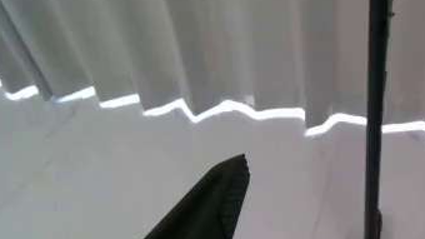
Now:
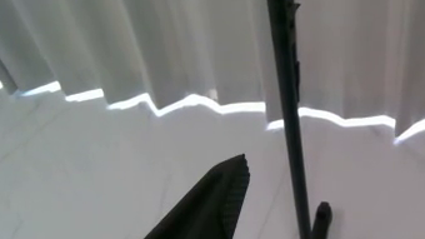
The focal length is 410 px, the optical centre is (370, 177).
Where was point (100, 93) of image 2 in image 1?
[136, 98]
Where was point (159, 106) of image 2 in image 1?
[195, 113]
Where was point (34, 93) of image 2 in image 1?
[69, 99]
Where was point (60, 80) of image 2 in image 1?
[95, 86]
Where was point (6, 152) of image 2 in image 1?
[48, 157]
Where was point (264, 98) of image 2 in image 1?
[303, 103]
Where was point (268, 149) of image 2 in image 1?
[307, 154]
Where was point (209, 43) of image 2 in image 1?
[249, 48]
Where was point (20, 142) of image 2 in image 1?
[60, 147]
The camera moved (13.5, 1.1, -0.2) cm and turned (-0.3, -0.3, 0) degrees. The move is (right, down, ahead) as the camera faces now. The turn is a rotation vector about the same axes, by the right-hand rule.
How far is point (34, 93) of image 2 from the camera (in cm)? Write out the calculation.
Same point in image 1: (69, 99)
Lens distortion: too large to triangulate
Depth ~ 144.2 cm
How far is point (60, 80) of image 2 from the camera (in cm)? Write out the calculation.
Same point in image 1: (95, 86)
Lens distortion: too large to triangulate
Depth ~ 141.8 cm
